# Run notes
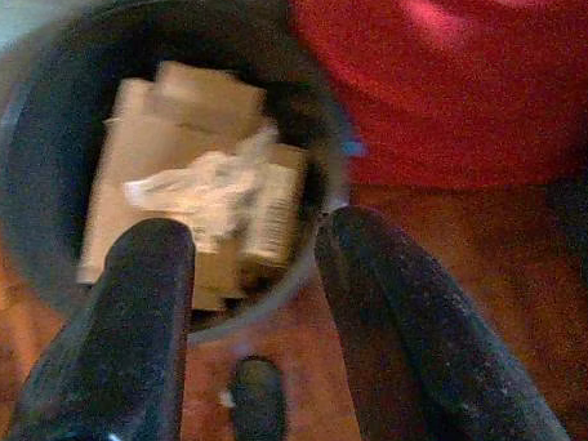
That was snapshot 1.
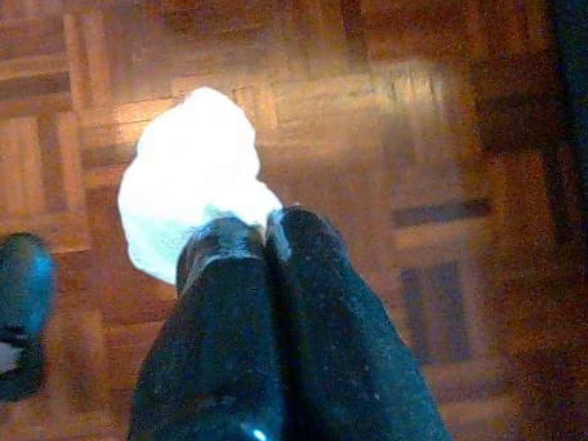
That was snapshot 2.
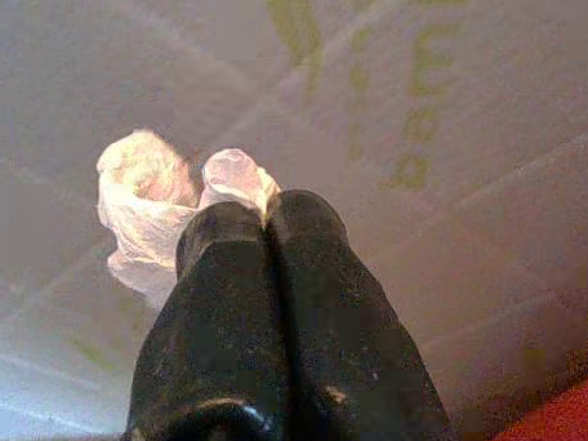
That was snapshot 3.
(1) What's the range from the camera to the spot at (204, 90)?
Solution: I'd estimate 202 millimeters.
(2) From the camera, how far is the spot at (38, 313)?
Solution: Roughly 350 millimeters from the viewpoint.
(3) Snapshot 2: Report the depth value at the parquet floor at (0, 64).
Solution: Estimated at 638 millimeters.
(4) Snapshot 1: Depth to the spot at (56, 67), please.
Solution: 427 millimeters from the camera.
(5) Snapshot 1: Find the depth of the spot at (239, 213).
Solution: Maybe 460 millimeters.
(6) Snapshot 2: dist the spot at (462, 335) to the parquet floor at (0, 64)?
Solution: I get 695 millimeters.
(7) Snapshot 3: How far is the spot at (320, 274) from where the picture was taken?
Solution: It's roughly 69 millimeters from the lens.
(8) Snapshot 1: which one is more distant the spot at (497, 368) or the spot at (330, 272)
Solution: The spot at (330, 272), by depth.
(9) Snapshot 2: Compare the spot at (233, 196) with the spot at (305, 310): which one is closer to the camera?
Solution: The spot at (305, 310), by the look of it.
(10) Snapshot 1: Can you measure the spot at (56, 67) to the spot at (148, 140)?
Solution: The distance is about 99 millimeters.
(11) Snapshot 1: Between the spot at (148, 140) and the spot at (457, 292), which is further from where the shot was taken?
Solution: The spot at (148, 140) is farther.
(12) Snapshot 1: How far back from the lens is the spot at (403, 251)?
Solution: 79 millimeters.
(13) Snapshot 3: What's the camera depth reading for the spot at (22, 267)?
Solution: I'd estimate 303 millimeters.
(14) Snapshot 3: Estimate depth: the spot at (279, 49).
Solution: It's 190 millimeters away.
